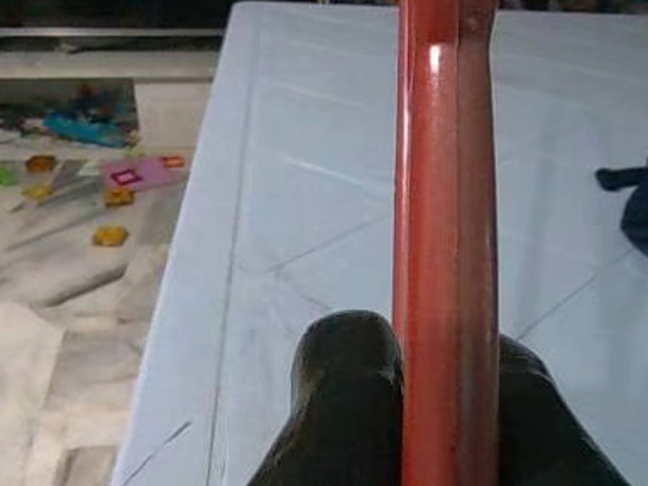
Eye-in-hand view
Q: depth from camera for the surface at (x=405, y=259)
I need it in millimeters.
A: 67mm.
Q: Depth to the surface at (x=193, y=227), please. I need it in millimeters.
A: 347mm.
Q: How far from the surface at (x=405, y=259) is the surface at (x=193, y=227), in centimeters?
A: 28.9cm.
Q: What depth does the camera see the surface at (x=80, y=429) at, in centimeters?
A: 118.2cm.
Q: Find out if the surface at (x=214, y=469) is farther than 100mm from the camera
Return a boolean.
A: True
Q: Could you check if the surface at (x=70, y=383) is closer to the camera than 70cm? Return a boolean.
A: False
